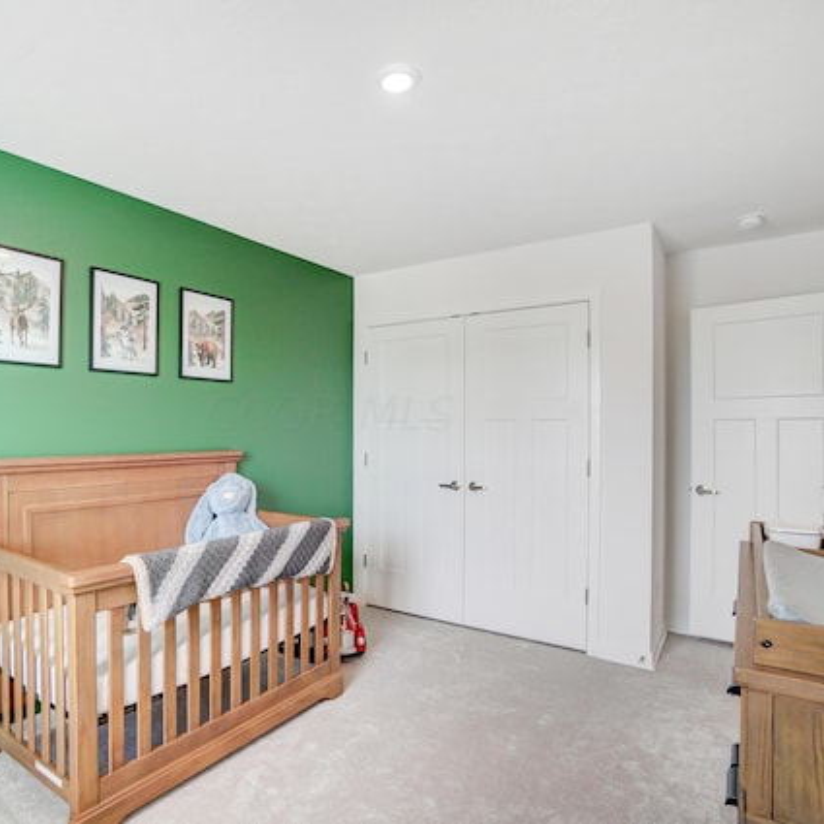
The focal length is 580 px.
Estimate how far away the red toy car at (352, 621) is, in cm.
300.3
